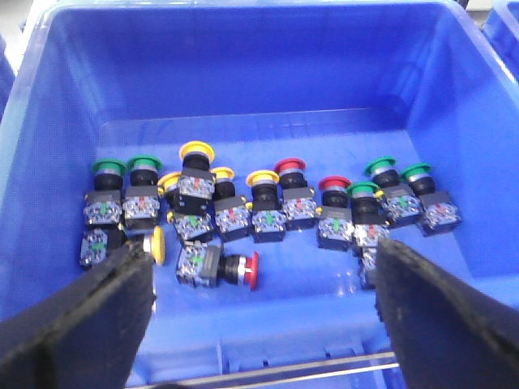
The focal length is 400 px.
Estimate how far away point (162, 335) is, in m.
0.223
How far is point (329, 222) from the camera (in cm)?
41.7
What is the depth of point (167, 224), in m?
0.429
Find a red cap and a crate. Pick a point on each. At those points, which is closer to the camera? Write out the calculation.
Red cap: at (334, 180), depth ≈ 44.6 cm
Crate: at (337, 85), depth ≈ 51.2 cm
Depths: 44.6 < 51.2
Answer: red cap
